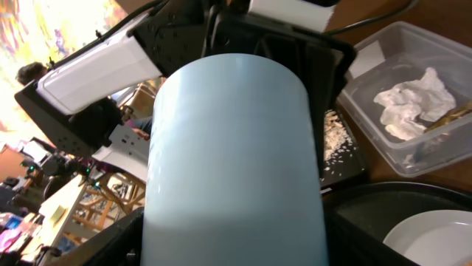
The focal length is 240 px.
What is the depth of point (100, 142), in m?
0.38
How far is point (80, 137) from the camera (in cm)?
35.7
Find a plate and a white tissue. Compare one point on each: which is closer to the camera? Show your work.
Plate: at (430, 237), depth ≈ 34.5 cm
White tissue: at (420, 97), depth ≈ 46.0 cm
Compare the depths: 34.5 < 46.0
Closer: plate
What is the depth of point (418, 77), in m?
0.53
